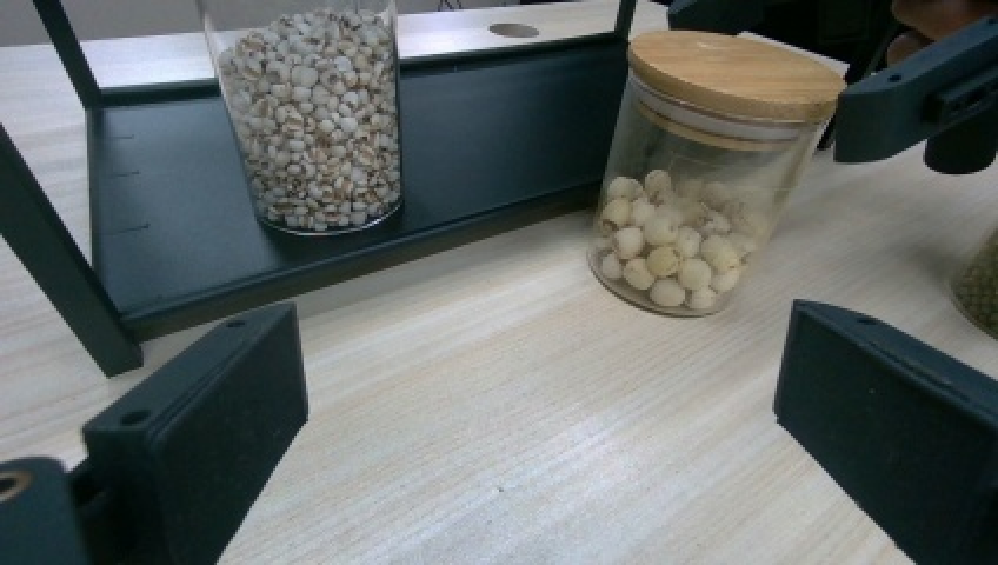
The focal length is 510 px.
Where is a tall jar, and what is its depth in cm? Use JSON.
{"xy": [302, 52], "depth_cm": 17.9}
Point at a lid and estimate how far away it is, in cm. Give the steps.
Pixel: (742, 76)
Edges: (630, 56), (836, 94)
Size in pixels = sqrt((836 - 630)^2 + (94 - 56)^2) = 209 px
True size ≈ 6.7 cm
Depth = focal length * true size / size in pixels = 510 * 6.7 / 209 = 16.3 cm
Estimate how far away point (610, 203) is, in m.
0.210
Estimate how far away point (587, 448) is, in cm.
16.6
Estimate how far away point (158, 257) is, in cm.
20.8
